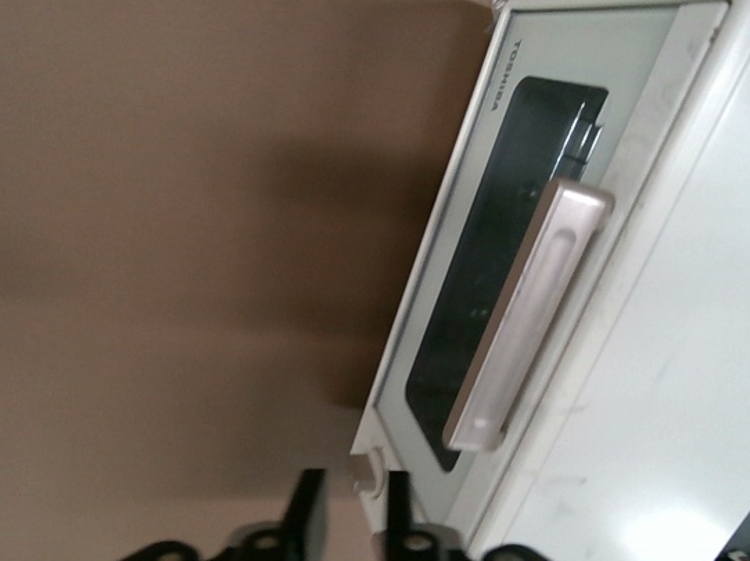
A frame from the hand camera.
Operator: What is the distance between the camera and the silver bar handle near x=560, y=232?
Robot: 21.4cm
Operator: gripper aperture needed for the silver bar handle near x=560, y=232?
Robot: 2.5cm
Operator: Whats the length of the silver bar handle near x=560, y=232
Robot: 13.1cm
